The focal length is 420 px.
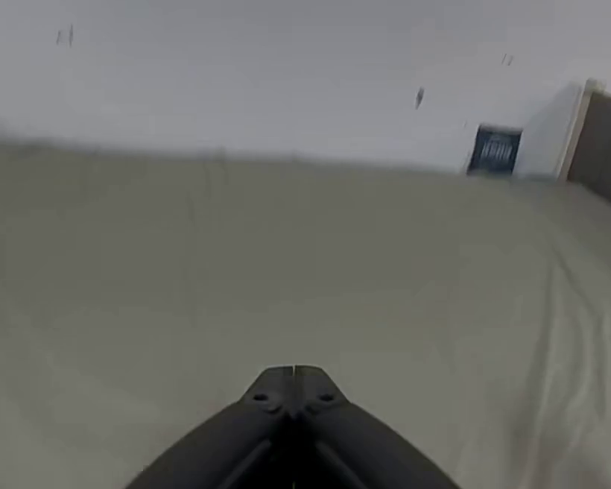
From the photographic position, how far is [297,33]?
2.009 feet

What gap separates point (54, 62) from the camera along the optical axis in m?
0.560

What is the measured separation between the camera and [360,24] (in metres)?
0.620

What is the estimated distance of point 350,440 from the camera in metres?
0.081

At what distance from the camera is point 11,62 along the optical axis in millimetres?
541

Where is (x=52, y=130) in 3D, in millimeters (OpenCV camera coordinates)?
(-435, -185, 624)

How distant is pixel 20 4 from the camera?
491 mm

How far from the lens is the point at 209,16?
572 millimetres

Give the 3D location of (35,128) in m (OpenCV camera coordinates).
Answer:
(-0.468, -0.188, 0.616)

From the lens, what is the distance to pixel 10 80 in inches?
21.94

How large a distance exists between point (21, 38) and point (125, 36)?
0.597 feet

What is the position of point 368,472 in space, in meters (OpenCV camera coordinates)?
(0.012, 0.042, 0.072)

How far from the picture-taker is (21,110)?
59.3cm
